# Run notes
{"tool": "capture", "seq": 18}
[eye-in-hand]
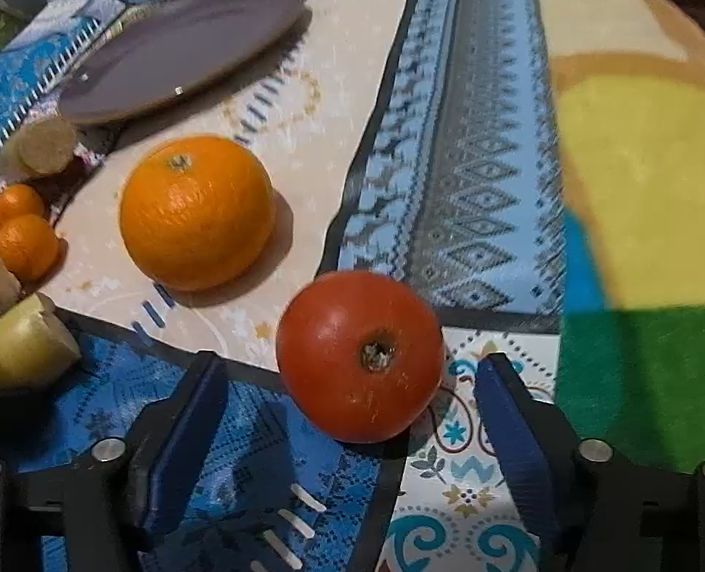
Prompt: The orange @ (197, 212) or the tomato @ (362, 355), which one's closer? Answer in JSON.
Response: {"answer": "tomato"}

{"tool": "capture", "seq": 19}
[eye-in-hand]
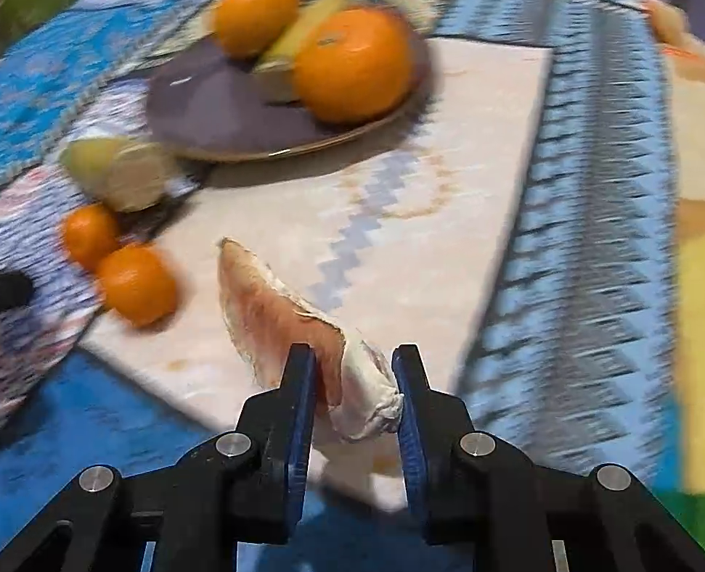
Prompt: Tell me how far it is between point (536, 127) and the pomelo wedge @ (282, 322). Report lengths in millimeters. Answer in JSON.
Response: {"answer_mm": 183}

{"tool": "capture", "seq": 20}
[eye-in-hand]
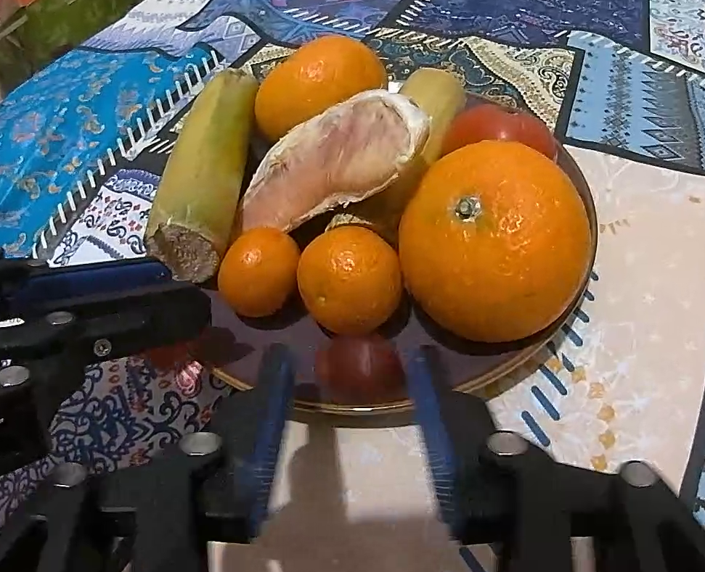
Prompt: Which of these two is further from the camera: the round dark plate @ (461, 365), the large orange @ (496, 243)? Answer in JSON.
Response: {"answer": "round dark plate"}

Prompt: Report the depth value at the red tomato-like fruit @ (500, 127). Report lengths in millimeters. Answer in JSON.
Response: {"answer_mm": 159}

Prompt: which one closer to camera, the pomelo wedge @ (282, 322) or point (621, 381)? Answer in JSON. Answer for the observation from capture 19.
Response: {"answer": "pomelo wedge @ (282, 322)"}

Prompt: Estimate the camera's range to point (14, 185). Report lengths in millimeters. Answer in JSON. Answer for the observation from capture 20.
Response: {"answer_mm": 248}

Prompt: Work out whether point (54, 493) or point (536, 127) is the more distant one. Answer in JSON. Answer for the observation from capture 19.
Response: {"answer": "point (536, 127)"}

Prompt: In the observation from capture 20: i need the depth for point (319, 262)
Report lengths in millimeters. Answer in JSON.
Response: {"answer_mm": 148}

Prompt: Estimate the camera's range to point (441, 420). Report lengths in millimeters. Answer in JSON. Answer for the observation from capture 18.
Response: {"answer_mm": 130}

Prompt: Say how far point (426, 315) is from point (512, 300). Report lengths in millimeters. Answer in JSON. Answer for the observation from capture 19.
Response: {"answer_mm": 36}

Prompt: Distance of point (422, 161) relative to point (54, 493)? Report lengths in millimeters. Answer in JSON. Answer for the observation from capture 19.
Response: {"answer_mm": 235}

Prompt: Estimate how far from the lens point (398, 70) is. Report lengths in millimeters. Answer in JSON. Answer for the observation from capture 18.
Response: {"answer_mm": 217}

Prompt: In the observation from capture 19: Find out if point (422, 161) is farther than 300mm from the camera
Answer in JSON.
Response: {"answer": false}

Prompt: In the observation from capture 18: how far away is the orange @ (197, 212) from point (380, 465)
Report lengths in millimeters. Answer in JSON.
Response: {"answer_mm": 101}

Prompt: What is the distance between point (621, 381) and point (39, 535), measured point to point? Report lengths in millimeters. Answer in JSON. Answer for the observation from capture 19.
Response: {"answer_mm": 184}

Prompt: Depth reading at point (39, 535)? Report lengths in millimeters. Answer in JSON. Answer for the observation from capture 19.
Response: {"answer_mm": 50}

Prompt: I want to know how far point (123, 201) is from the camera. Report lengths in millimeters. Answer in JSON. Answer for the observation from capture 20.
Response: {"answer_mm": 228}

